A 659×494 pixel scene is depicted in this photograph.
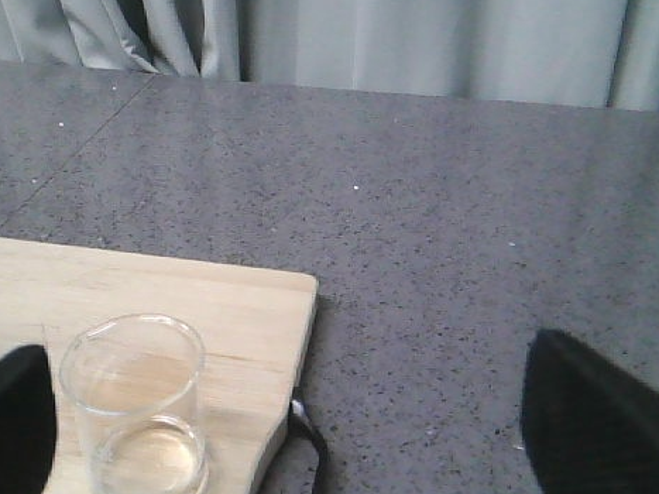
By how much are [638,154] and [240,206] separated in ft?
1.05

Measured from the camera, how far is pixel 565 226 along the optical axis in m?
0.47

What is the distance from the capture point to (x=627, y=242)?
456mm

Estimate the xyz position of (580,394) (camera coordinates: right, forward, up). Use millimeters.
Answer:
(35, 100, -20)

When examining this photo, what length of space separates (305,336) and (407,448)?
0.231 ft

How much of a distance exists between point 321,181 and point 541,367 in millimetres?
403

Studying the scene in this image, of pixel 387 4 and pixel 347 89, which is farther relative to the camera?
pixel 347 89

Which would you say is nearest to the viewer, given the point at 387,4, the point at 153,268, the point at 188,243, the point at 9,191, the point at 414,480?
the point at 414,480

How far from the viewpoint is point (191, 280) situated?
37.5 cm

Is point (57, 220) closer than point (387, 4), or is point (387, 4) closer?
point (57, 220)

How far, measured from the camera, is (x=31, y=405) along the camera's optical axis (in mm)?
102

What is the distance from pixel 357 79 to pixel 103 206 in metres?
0.29

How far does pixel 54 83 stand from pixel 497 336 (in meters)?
0.49

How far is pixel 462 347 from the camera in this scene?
366 millimetres

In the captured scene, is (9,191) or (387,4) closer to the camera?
(9,191)

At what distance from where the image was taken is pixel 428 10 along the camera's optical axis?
612 millimetres

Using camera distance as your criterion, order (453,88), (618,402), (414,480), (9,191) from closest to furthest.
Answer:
1. (618,402)
2. (414,480)
3. (9,191)
4. (453,88)

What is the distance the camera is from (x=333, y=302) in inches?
15.47

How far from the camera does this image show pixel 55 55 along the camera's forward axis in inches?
26.99

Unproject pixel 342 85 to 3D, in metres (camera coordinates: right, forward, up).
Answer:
(0.013, 0.670, 0.159)

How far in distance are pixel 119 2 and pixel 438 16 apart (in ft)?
0.98

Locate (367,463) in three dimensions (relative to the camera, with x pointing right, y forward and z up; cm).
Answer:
(1.6, 30.4, -9.2)

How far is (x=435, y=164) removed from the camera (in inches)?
21.07
